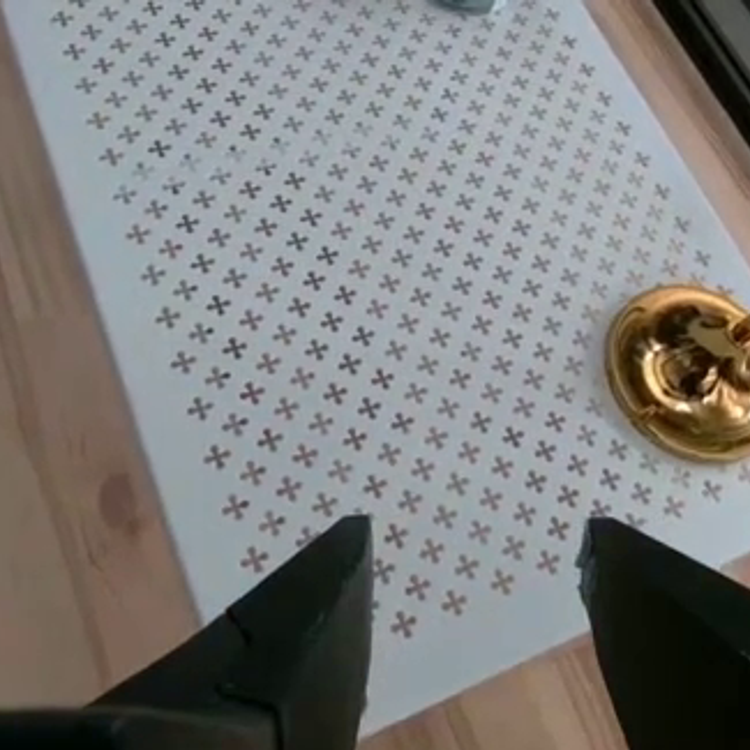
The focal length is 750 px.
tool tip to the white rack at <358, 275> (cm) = 16.1
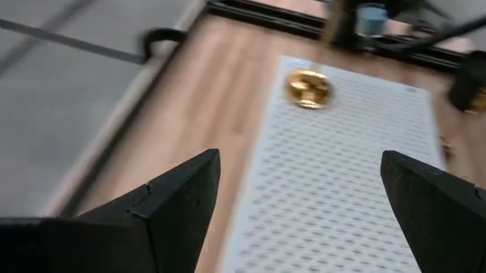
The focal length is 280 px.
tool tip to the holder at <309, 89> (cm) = 27.6
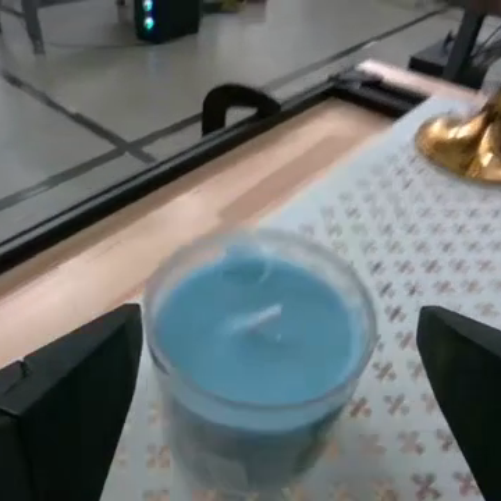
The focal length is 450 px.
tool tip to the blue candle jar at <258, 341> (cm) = 1.1
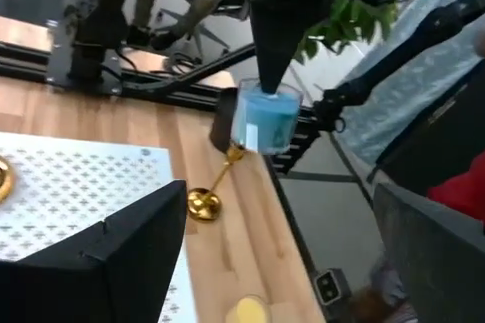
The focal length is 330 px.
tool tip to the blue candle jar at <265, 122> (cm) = 13.2
